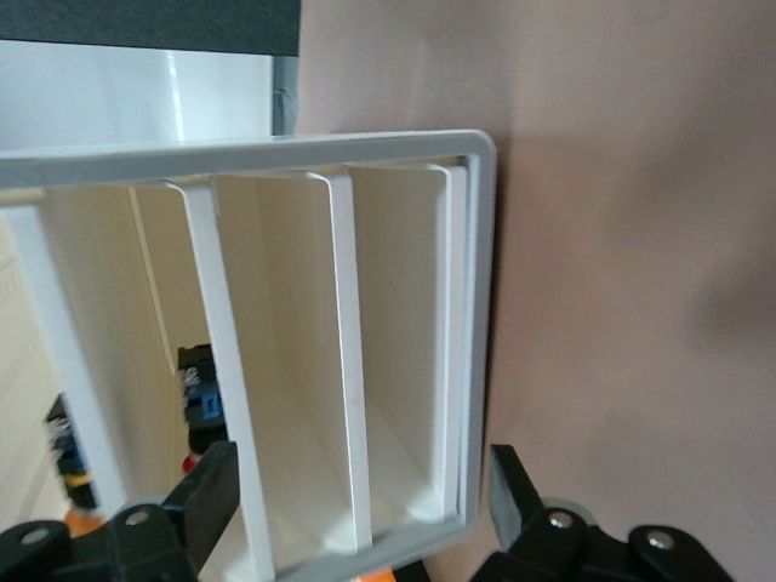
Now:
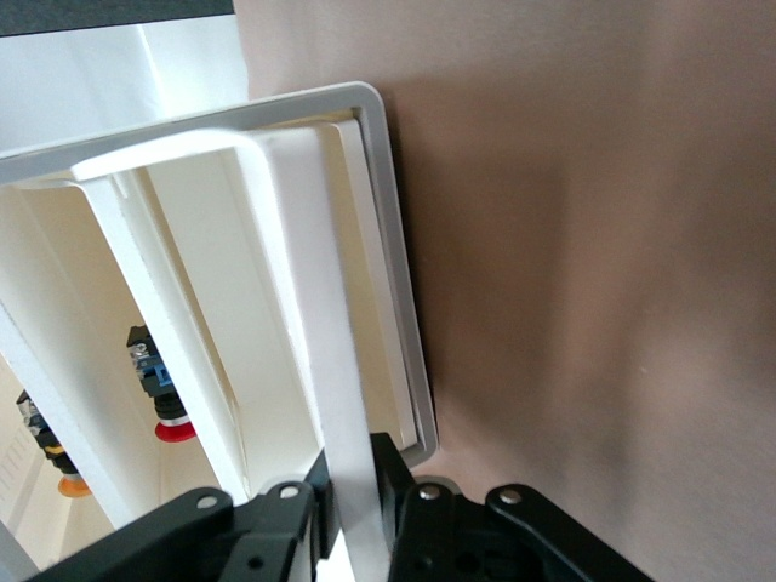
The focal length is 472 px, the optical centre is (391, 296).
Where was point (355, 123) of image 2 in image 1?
[463, 169]
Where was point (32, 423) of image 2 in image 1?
[57, 446]
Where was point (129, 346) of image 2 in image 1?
[180, 369]
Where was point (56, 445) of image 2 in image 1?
[78, 474]
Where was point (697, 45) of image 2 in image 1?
out of view
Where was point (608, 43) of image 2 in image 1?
out of view
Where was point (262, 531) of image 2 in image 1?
on the gripper
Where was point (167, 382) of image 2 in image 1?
[213, 414]
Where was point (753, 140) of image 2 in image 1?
out of view
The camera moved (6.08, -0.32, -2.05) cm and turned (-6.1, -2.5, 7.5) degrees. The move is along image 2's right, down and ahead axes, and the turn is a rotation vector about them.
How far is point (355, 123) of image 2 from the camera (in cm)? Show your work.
Match in image 1: (463, 169)
Lens distortion: small
Corrected for the turn = (463, 169) rotated by (6.1, 2.5, -7.5) degrees = (466, 102)
Disparity in x = 466 − 355 = 111 px
Pixels from centre = 466 − 391 = 75 px
Depth = (focal length × move right − pixels from centre × move ahead) ÷ disparity = (472 × 6.08 − 75 × (-2.05)) ÷ 111 = (2869.76 − (-153.75)) ÷ 111 = 3023.51 ÷ 111 = 27.2 cm
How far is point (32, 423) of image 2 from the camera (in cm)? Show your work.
Match in image 1: (57, 446)
Lens distortion: small
Corrected for the turn = (57, 446) rotated by (6.1, 2.5, -7.5) degrees = (114, 427)
Disparity in x = 114 − 32 = 82 px
Pixels from centre = 114 − 391 = -277 px
Depth = (focal length × move right − pixels from centre × move ahead) ÷ disparity = (472 × 6.08 − (-277) × (-2.05)) ÷ 82 = (2869.76 − 567.85) ÷ 82 = 2301.91 ÷ 82 = 28.1 cm
